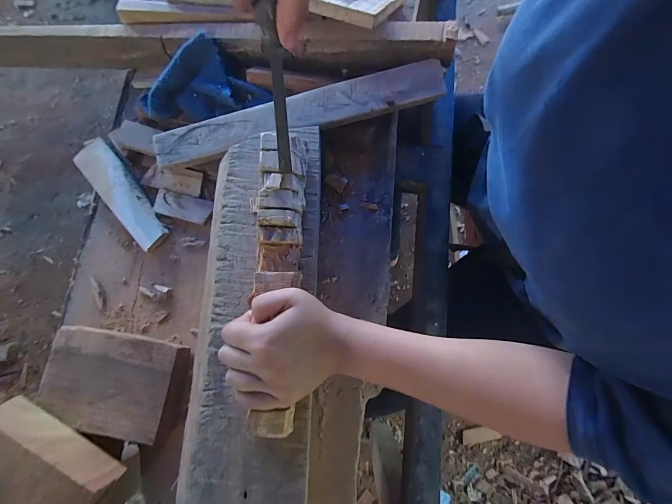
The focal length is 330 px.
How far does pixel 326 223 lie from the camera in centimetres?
44.9

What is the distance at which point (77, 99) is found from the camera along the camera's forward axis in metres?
1.380

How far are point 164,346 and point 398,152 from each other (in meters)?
0.398

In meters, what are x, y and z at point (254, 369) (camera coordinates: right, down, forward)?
(-0.068, 0.099, 0.278)

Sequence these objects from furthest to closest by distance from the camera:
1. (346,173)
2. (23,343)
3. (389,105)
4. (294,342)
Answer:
(23,343) > (346,173) > (389,105) > (294,342)

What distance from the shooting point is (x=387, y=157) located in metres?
0.471

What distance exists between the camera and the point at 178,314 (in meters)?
0.437

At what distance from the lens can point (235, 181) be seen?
14.93 inches

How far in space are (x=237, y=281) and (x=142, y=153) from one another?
0.271 meters

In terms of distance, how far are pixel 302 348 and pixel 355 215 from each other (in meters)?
0.218

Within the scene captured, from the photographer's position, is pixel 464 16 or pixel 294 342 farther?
pixel 464 16

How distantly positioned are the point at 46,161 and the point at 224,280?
144.0cm

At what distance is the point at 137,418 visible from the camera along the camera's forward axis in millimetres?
374

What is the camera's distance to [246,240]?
14.31 inches

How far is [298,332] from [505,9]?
63.07 inches

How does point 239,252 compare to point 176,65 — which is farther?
point 176,65

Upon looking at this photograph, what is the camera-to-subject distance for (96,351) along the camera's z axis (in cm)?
39.1

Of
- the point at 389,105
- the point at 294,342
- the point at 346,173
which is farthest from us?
the point at 346,173

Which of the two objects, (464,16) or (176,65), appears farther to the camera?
(464,16)

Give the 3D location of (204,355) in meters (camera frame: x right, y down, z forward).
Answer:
(-0.137, 0.108, 0.346)

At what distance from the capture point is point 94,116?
135.6 centimetres

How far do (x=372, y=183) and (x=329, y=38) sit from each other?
192 mm

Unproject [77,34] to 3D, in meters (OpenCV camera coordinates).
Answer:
(-0.380, -0.319, 0.486)
